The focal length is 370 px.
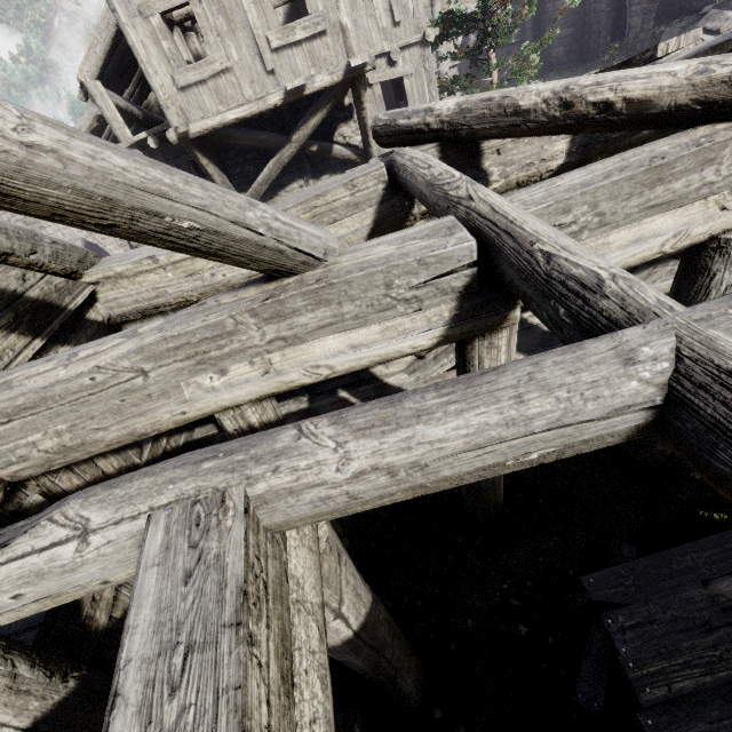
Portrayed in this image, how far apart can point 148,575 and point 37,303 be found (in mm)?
3981

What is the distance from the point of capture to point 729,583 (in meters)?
3.95

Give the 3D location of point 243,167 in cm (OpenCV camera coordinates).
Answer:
(-388, -627, 1156)

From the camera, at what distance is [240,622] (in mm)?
1019

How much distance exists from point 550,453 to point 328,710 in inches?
47.6

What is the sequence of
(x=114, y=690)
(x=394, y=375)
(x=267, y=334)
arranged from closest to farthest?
1. (x=114, y=690)
2. (x=267, y=334)
3. (x=394, y=375)

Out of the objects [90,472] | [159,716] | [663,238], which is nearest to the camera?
[159,716]

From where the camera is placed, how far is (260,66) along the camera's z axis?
854 centimetres

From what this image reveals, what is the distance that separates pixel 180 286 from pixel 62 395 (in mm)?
2595

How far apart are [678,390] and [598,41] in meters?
28.2

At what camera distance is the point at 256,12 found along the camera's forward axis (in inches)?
315

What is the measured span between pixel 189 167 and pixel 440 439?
15875 mm

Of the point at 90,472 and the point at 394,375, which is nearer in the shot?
the point at 90,472

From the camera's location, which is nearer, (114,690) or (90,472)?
(114,690)

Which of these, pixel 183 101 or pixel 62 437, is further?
pixel 183 101

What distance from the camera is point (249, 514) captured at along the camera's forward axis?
4.31 ft

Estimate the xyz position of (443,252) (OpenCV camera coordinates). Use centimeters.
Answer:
(52, -77, 247)

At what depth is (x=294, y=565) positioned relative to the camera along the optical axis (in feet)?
5.04

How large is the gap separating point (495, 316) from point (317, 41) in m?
9.30

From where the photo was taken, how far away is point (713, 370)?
1187 mm

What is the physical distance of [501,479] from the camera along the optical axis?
16.5 feet

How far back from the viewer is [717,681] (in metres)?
3.43

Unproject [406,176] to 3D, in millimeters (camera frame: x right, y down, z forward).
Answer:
(439, -2045, 3953)
